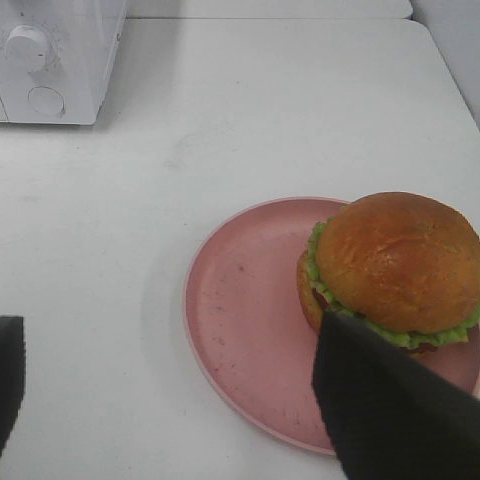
Depth-wise, along the approach, the pink plate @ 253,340 lies in front of the fingers by 0.216 metres.
With respect to the fingers, the round button @ 46,100 is located on the left.
Ignoring sideways offset, the burger is ahead of the fingertips along the tool axis by 0.173 metres.
The gripper's vertical error to the round button @ 46,100, expressed in its own frame, is 0.006 metres up.
The TCP must translate sideways to align with the burger, by 0.141 metres to the right.
